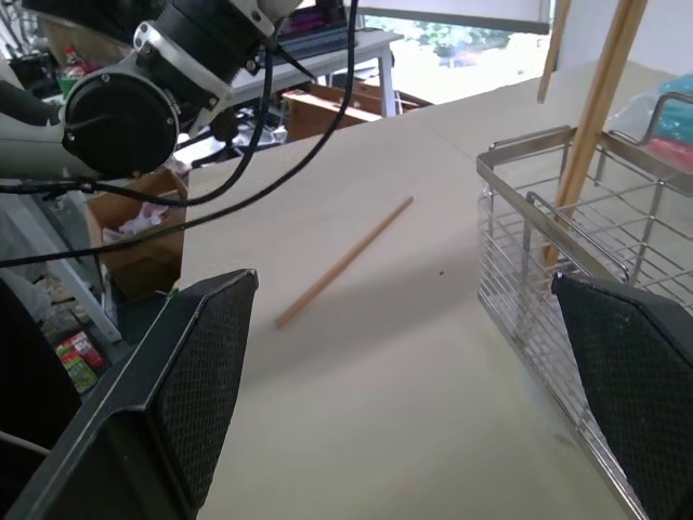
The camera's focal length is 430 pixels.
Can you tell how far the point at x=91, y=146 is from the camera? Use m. ~0.269 m
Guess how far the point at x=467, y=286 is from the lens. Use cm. ~39.2 cm
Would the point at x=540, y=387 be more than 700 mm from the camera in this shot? nope
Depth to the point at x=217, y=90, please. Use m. ~0.280 m
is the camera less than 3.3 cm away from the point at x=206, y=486 nope
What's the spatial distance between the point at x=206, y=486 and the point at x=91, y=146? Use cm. ~26.5 cm
